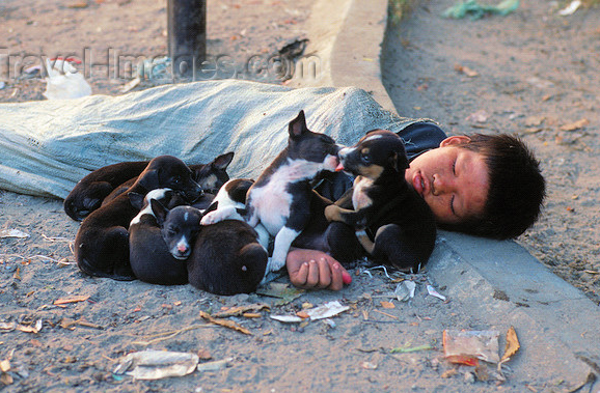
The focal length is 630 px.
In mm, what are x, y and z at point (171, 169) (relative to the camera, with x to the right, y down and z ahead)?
(-740, -156, 3628)

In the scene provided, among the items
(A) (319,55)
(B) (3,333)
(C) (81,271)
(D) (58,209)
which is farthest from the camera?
(A) (319,55)

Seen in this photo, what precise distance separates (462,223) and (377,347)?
122 centimetres

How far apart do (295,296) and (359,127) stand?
1237mm

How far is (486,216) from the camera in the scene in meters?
3.63

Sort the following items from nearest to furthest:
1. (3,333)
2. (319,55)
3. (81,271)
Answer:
(3,333), (81,271), (319,55)

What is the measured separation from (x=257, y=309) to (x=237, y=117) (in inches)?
66.4

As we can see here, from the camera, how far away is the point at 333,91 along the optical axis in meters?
4.36

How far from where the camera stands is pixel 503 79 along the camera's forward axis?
23.6ft

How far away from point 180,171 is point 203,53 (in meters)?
3.31

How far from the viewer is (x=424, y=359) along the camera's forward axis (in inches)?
109

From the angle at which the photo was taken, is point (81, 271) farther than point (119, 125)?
No

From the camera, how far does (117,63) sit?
6.77m

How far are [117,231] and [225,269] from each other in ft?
2.27

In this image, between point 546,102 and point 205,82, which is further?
point 546,102

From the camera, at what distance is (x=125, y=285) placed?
126 inches

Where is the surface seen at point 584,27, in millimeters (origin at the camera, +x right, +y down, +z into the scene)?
(3828, -2274, 8569)

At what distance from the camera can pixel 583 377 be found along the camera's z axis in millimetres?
2606

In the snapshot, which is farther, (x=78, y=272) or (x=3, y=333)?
(x=78, y=272)

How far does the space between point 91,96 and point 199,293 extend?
2.27 meters

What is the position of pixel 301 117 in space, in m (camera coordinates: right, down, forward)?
(0.01, -0.41, 3.31)

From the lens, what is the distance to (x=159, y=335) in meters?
2.79

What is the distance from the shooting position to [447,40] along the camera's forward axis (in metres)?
8.29
